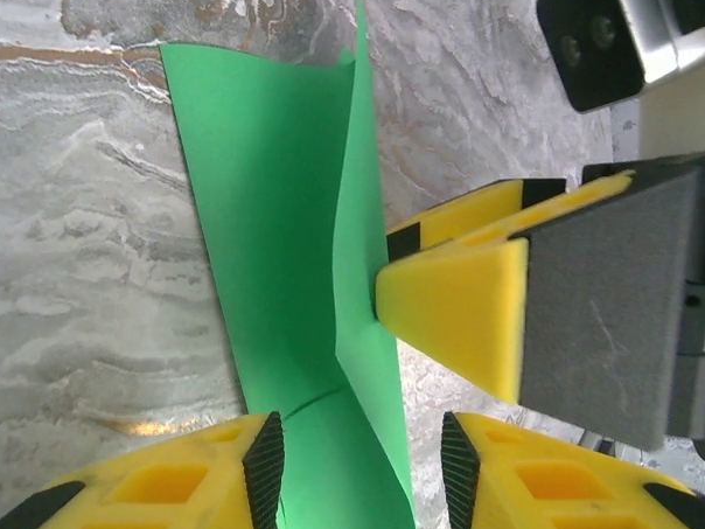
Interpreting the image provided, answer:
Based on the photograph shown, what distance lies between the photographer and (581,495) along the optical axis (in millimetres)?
65

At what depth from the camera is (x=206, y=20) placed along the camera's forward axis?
0.380 feet

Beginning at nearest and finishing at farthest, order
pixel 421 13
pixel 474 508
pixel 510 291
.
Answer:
pixel 474 508
pixel 510 291
pixel 421 13

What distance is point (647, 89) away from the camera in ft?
0.410

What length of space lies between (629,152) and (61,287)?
2.164 feet

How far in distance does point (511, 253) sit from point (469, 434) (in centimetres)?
3.5

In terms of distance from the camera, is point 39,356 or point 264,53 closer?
point 39,356

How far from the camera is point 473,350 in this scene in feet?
0.321

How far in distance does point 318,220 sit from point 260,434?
78 mm

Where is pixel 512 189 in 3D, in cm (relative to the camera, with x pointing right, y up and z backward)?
(5.6, 2.6, -16.1)

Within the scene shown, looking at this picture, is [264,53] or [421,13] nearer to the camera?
[264,53]

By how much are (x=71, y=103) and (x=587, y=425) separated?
4.90 inches

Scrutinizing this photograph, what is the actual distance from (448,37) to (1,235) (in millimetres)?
207

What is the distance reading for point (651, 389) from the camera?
0.307 feet

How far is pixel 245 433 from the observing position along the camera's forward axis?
0.255 ft

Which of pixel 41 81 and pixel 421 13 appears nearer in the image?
pixel 41 81

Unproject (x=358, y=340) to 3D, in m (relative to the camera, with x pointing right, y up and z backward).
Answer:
(0.002, -0.018, -0.111)

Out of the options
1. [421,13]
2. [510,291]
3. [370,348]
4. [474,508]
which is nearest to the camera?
[474,508]

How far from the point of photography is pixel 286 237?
133 millimetres

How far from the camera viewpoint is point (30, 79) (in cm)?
8.6

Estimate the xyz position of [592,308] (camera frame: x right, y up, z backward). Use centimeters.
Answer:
(4.8, -0.9, -9.1)

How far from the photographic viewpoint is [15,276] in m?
0.083
